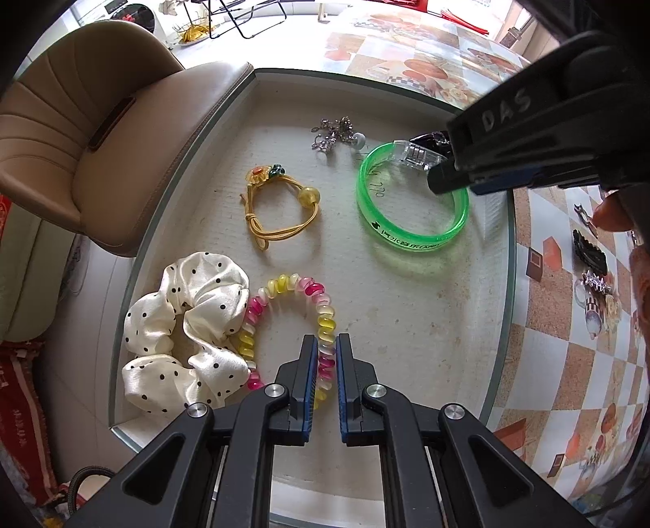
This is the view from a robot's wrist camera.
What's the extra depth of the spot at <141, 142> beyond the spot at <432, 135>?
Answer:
0.176 metres
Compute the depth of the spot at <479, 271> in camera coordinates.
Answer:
0.149 metres
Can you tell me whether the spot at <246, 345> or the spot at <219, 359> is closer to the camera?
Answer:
the spot at <219, 359>
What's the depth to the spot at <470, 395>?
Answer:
0.122 metres
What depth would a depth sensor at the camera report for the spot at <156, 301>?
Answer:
0.110 metres
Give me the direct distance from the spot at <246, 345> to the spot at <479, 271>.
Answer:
0.156 metres
